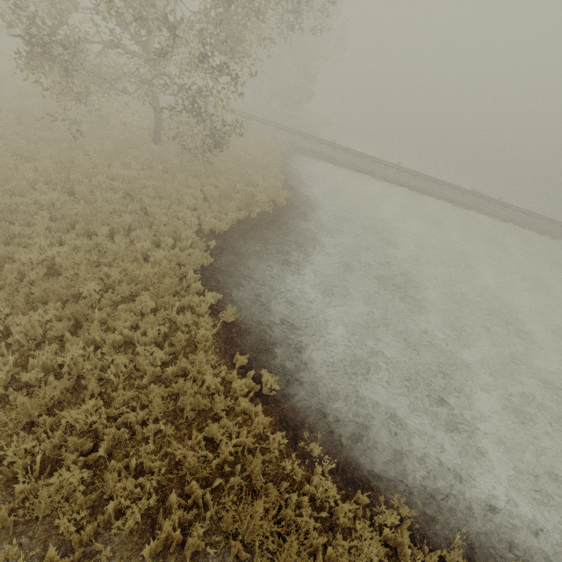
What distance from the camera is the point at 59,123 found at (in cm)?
1372

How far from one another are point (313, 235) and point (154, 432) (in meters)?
10.3

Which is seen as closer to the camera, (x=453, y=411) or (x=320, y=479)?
(x=320, y=479)

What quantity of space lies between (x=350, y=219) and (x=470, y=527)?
1376 cm

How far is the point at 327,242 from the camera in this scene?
43.3 feet

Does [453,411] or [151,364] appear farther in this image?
[453,411]

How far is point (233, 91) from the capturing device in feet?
34.9

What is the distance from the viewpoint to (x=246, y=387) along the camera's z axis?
6129 millimetres

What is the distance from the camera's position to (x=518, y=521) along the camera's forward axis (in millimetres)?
5953

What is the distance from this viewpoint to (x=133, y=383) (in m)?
5.71

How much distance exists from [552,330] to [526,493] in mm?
10315

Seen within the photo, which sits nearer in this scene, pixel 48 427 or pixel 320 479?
pixel 48 427

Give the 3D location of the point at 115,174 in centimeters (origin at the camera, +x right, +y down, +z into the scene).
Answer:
(-687, -443, 1166)

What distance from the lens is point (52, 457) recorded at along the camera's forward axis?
4473mm

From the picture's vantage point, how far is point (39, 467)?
4.35 meters

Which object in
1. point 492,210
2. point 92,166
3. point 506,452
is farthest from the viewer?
point 492,210

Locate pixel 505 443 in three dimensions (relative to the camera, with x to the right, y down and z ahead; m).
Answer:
(6.01, 4.34, 7.53)

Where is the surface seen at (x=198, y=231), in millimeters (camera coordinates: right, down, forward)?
(-3120, -1886, 10680)

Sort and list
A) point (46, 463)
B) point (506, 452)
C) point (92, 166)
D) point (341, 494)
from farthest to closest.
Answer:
point (92, 166) > point (506, 452) > point (341, 494) > point (46, 463)

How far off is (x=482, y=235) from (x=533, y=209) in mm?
28340

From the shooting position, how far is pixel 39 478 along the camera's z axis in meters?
4.25
